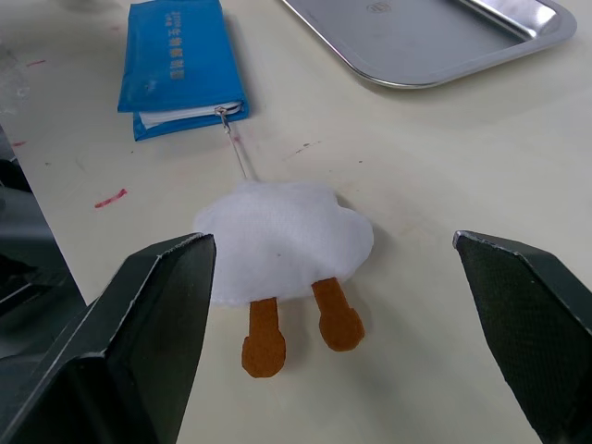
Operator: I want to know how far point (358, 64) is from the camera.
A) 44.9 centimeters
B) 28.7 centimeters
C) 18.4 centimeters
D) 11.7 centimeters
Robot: B)
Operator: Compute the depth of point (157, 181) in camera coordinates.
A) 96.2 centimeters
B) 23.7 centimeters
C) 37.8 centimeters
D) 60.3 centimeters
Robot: B)
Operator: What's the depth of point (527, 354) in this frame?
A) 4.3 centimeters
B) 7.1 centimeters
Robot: B)
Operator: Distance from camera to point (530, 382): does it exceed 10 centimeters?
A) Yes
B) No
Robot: B)
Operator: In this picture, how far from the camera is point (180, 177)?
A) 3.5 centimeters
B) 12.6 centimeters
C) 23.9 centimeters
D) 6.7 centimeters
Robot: C)
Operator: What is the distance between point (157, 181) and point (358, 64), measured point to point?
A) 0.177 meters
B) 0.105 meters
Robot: A)
